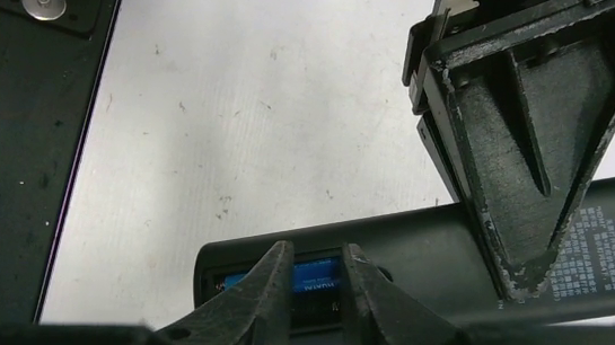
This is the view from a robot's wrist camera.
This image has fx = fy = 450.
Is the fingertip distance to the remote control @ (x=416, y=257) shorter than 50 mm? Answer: Yes.
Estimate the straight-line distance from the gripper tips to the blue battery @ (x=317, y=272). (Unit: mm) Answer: 6 mm.
